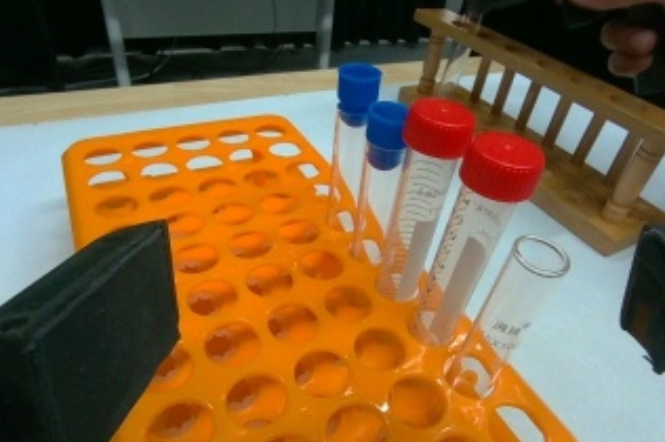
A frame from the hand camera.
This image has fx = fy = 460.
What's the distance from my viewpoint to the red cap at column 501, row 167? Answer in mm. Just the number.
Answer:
116
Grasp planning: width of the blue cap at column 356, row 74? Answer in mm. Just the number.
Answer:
15
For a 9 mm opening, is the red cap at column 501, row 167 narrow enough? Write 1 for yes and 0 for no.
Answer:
0
